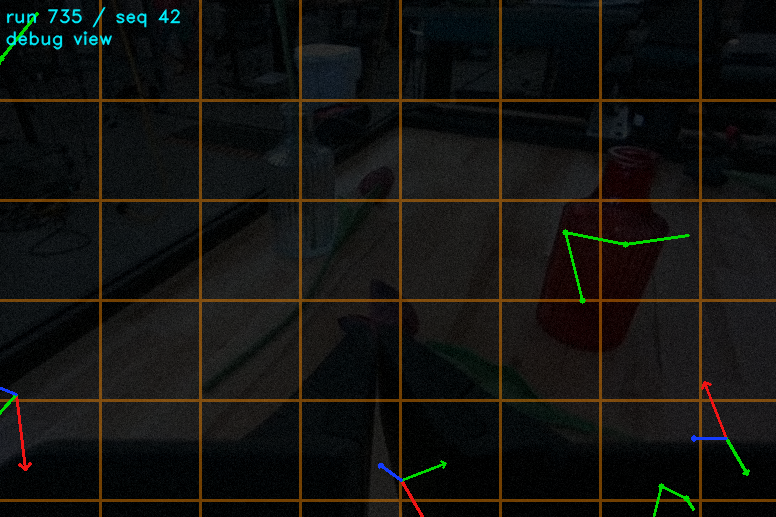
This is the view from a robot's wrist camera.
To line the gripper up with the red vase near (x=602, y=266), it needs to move 15.5 centimetres right.
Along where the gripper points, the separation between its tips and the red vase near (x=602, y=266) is 17.1 centimetres.
